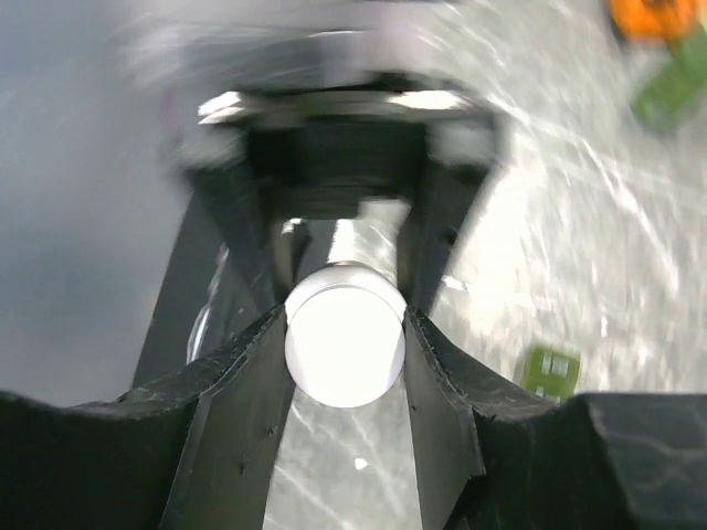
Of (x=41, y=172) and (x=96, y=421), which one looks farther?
(x=41, y=172)

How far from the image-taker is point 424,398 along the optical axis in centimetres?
9.5

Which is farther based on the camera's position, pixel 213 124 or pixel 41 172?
pixel 41 172

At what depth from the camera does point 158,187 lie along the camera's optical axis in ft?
1.475

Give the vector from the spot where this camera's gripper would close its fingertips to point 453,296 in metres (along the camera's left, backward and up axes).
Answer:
(-0.089, -0.248, -0.012)

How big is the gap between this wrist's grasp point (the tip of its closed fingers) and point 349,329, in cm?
1.1

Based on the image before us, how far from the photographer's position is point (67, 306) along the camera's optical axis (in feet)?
1.411

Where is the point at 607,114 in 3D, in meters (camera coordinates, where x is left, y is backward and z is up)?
(-0.241, -0.423, 0.146)

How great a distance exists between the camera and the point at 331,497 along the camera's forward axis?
369 millimetres

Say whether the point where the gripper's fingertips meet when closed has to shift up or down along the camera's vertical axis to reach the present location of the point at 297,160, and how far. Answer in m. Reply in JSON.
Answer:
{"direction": "up", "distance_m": 0.053}

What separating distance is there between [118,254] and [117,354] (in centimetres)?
10.0

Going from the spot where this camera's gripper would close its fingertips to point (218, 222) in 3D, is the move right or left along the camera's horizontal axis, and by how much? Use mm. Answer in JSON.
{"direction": "left", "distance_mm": 42}

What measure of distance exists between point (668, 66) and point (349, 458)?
1.406 feet

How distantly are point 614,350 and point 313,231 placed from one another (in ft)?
0.960

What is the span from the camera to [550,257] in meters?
0.397

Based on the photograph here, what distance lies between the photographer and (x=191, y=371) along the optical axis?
90mm

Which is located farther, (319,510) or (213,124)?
(319,510)

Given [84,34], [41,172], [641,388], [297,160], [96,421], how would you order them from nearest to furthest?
[96,421] → [297,160] → [641,388] → [41,172] → [84,34]

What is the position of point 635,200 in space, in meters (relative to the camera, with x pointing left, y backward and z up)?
(-0.255, -0.401, 0.058)

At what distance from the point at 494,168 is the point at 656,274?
34.4cm

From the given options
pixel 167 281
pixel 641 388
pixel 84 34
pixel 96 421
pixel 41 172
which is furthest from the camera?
pixel 84 34

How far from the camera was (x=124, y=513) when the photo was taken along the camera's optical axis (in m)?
0.053

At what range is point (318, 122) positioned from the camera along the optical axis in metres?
0.127

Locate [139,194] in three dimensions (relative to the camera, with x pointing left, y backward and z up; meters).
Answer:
(0.231, -0.450, 0.071)

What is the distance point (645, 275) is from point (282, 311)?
1.226ft

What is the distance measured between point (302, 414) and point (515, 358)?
0.640ft

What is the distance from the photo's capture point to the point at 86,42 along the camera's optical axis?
0.502m
